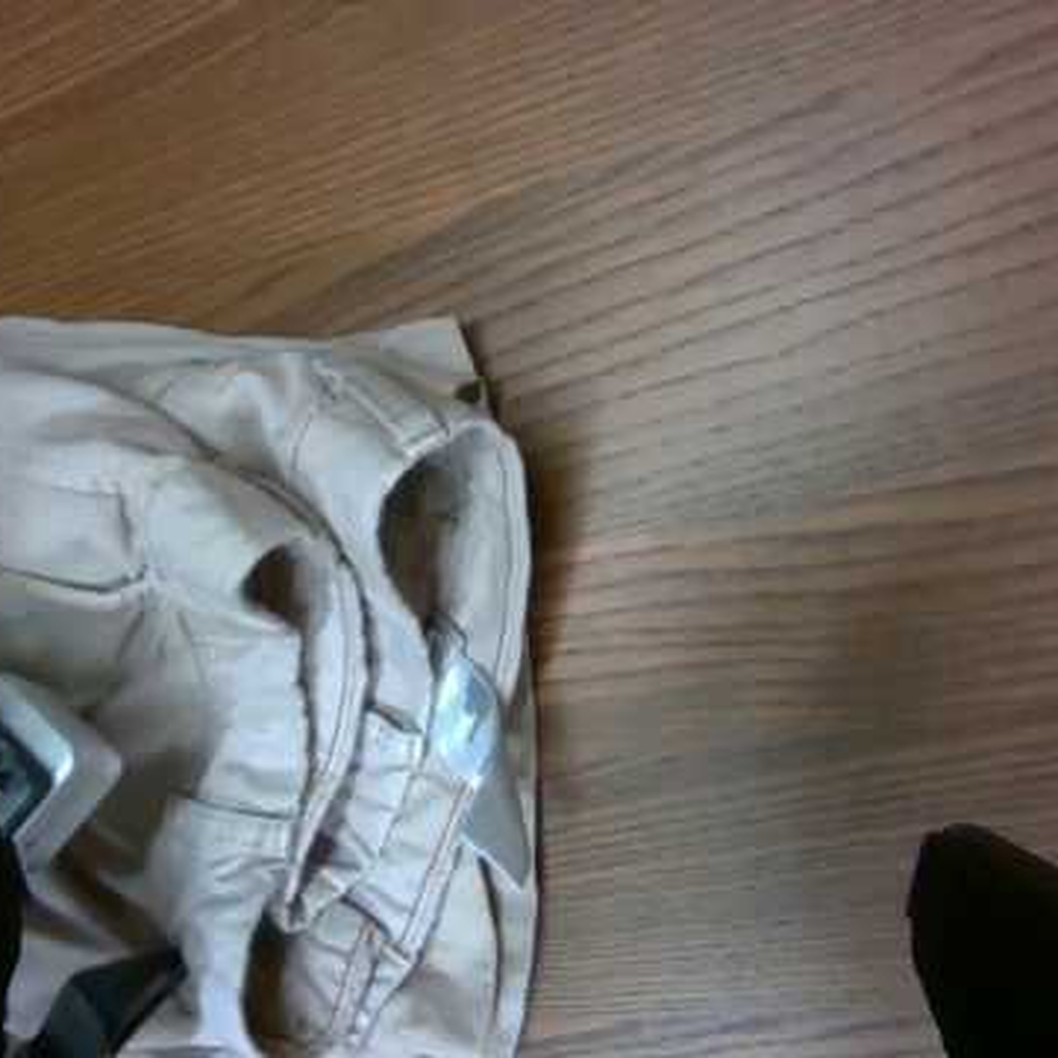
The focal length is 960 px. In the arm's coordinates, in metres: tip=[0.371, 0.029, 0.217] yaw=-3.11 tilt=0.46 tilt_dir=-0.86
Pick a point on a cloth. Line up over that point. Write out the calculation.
Cloth: at (168, 518)
Spot straight below the gripper: (675, 586)
Error right in the picture ≈ -0.139 m
Error up in the picture ≈ 0.022 m
Picture right, in the arm's axes = (cos(yaw), sin(yaw)) = (cos(-3.11), sin(-3.11)) = (-1.000, -0.032)
Picture up, in the arm's axes = (-sin(yaw), cos(yaw)) = (0.032, -1.000)
Move = error right · picture right + error up · picture up = -0.139 · (-1.000, -0.032) + 0.022 · (0.032, -1.000) = (0.140, -0.018) m
New position = tip + move = (0.371, 0.029) + (0.140, -0.018) = (0.511, 0.011) m
Length of the move = √(0.140² + (-0.018)²) = 0.141 m
Lined up before moving (within 0.02 m)? 0.141 ≥ 0.02, so no
